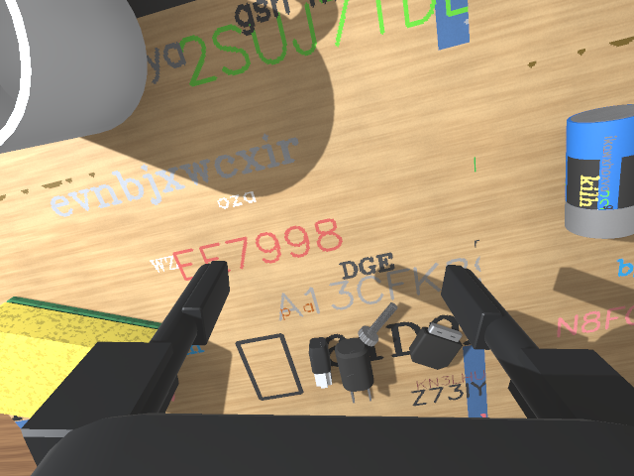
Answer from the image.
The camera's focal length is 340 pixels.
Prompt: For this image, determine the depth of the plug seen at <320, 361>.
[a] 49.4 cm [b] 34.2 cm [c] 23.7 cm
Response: c

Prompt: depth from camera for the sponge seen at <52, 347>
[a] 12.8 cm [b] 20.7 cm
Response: b

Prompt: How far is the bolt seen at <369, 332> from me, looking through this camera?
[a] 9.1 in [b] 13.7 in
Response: a

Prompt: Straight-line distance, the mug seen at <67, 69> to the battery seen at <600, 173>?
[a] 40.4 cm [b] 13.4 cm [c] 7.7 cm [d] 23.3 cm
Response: d

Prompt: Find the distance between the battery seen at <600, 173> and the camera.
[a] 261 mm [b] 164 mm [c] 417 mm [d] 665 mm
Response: b

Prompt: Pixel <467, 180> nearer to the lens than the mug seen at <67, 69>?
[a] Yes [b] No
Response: b

